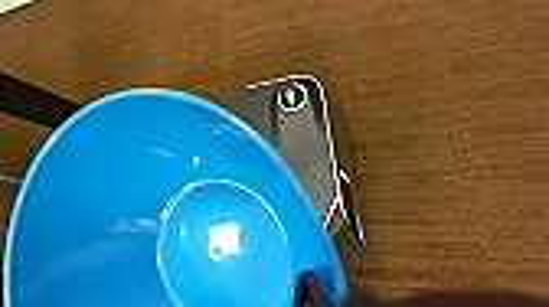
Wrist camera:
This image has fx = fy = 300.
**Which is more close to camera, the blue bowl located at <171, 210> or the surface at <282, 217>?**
surface at <282, 217>

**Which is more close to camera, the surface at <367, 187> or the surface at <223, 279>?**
surface at <223, 279>

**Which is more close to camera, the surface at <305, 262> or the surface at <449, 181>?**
surface at <305, 262>

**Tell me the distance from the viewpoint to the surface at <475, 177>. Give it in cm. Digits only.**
69.1

